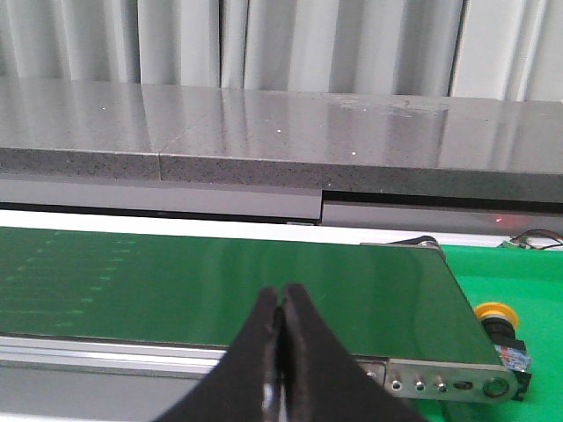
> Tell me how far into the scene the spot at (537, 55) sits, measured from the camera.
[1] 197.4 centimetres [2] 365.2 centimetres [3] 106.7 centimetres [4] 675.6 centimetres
[3]
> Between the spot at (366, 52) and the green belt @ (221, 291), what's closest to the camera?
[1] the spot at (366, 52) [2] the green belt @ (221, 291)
[2]
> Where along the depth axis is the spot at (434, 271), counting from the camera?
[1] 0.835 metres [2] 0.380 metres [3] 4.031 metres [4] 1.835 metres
[2]
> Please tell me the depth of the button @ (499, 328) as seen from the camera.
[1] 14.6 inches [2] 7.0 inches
[1]
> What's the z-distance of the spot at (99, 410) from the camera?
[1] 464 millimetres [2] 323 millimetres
[2]
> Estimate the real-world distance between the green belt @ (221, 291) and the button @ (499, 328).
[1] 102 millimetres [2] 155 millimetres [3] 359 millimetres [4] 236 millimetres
[4]
